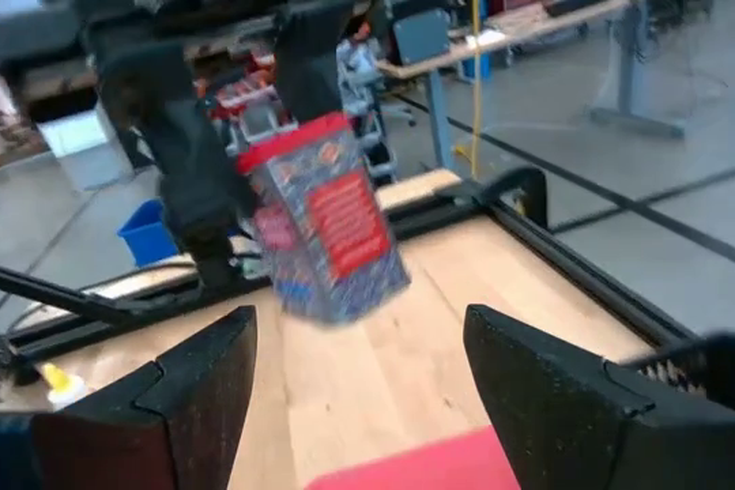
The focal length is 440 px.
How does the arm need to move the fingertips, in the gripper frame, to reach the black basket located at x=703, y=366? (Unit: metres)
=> right: 0.243 m, then down: 0.118 m, then forward: 0.145 m
